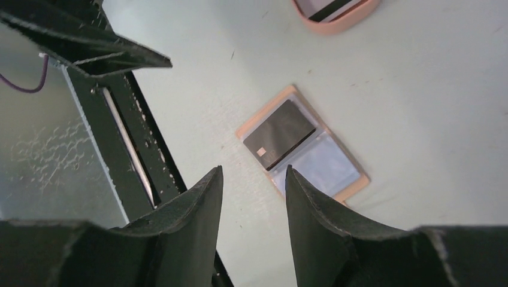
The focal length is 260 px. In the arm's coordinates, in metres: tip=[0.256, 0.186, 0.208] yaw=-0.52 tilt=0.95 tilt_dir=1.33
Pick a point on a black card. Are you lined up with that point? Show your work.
Black card: pixel (283, 131)
Going straight down, the gripper lands at: (307, 157)
Error right in the picture: about -0.031 m
Error up in the picture: about 0.033 m
Picture right, in the arm's axes = (cos(yaw), sin(yaw)) = (cos(-0.52), sin(-0.52)) = (0.868, -0.497)
Picture up, in the arm's axes = (-sin(yaw), cos(yaw)) = (0.497, 0.868)
Move = error right * picture right + error up * picture up = -0.031 * (0.868, -0.497) + 0.033 * (0.497, 0.868) = (-0.011, 0.044) m
New position = tip + move = (0.256, 0.186) + (-0.011, 0.044) = (0.245, 0.230) m
Length of the move = sqrt((-0.011)^2 + 0.044^2) = 0.045 m
Lined up (within 0.02 m)? 0.045 >= 0.02, so no
